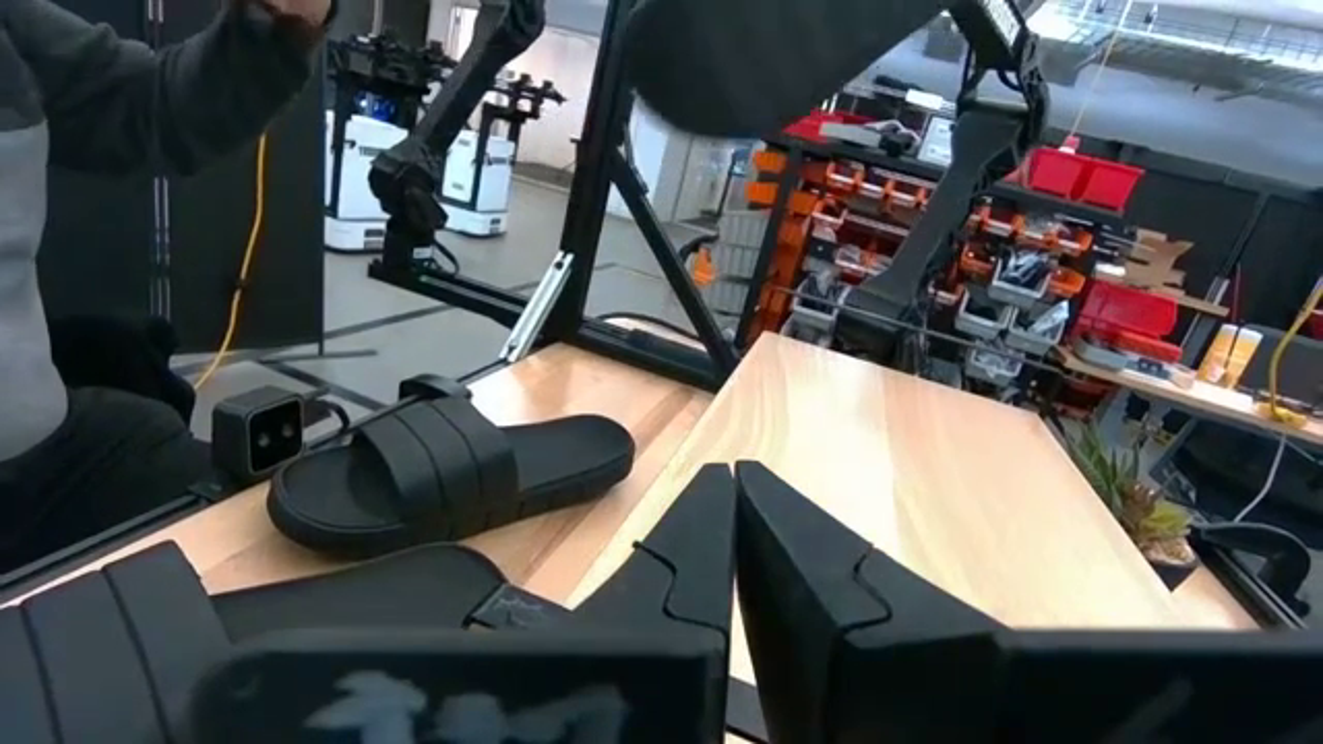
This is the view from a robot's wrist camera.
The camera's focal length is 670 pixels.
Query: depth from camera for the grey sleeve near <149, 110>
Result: 59.8 cm
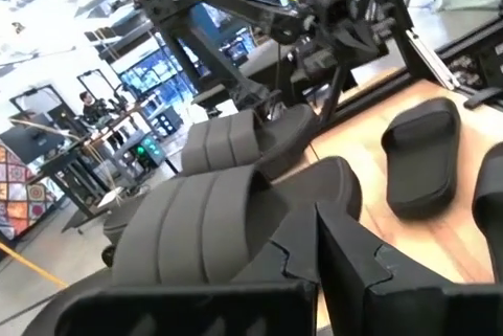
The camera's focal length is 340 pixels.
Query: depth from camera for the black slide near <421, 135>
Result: 47.0 cm
